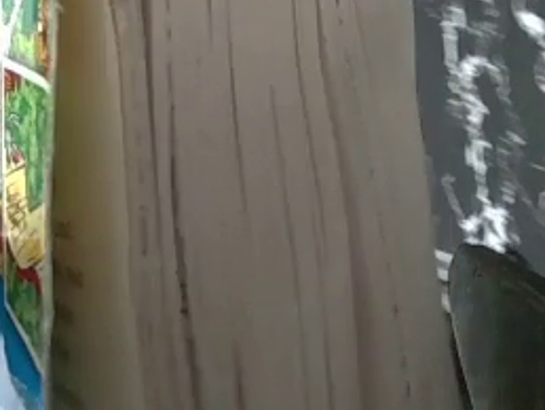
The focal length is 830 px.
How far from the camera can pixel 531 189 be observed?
22.57 inches

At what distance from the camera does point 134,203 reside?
0.089 m

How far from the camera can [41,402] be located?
4.66 inches

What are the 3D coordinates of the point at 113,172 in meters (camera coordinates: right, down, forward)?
(-0.018, -0.004, 0.091)

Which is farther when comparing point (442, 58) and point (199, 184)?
point (442, 58)

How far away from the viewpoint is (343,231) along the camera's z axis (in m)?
0.097

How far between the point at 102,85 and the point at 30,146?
0.082 ft

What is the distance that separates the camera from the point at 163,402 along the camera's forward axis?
0.090 meters

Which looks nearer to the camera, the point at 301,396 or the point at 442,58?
the point at 301,396

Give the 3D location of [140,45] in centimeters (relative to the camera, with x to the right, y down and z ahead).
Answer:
(-1.4, -1.7, 8.9)

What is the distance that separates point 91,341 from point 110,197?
0.019 meters

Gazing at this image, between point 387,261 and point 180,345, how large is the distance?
0.026 metres

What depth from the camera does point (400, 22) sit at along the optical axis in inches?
3.89

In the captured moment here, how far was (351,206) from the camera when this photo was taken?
0.097 m

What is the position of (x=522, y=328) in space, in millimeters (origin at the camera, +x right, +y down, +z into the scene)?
(34, 17, 117)

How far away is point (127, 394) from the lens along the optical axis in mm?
93

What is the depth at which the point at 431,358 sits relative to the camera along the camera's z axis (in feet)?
0.330

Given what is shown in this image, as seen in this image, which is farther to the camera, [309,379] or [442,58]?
[442,58]
